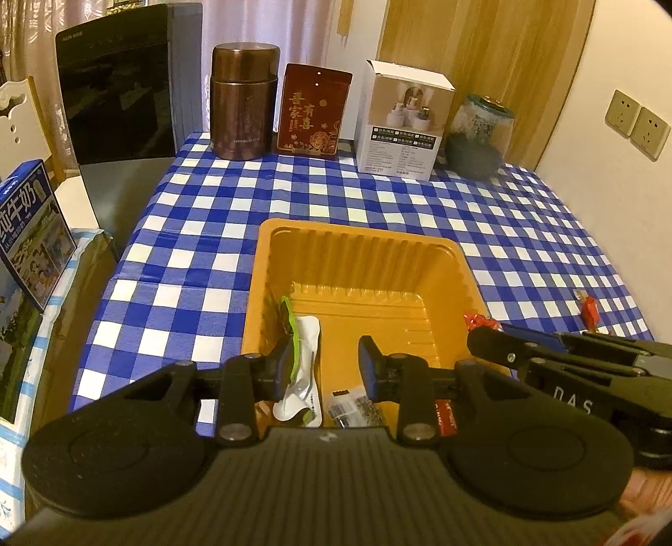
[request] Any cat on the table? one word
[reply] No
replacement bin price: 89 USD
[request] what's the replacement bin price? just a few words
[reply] 89 USD
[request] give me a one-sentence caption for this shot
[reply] A black gripper reaches over a yellow-orange bin holding a few small packets on a checked tablecloth.
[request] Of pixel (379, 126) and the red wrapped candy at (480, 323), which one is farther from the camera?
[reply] pixel (379, 126)
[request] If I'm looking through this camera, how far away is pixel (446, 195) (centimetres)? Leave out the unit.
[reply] 52.0
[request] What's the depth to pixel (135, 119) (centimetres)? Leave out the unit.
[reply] 57.8
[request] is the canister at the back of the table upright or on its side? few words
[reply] standing upright
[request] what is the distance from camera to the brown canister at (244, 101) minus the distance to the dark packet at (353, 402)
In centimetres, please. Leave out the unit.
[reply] 20.4
